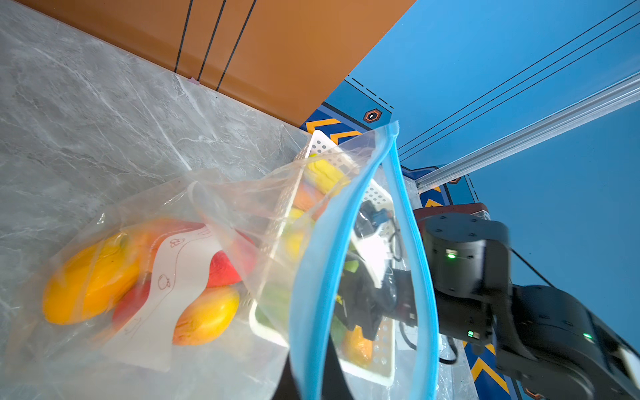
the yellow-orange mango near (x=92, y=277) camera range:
21.2 cm
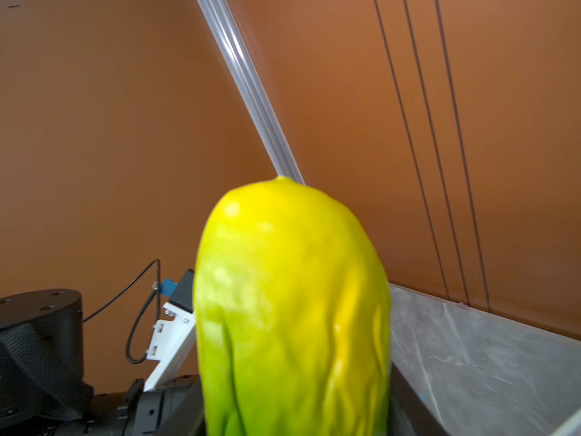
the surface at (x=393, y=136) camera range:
41.3 cm
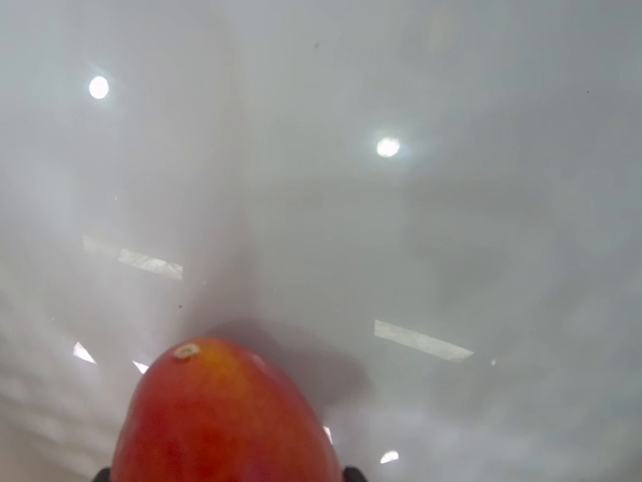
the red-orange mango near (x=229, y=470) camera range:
7.0 cm
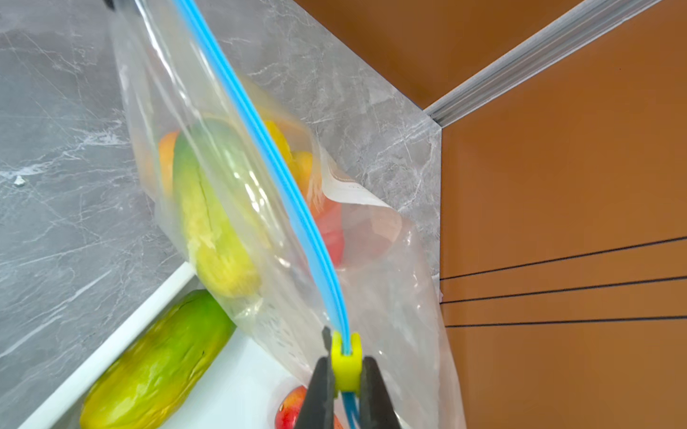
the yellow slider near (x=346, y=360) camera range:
9.0 cm
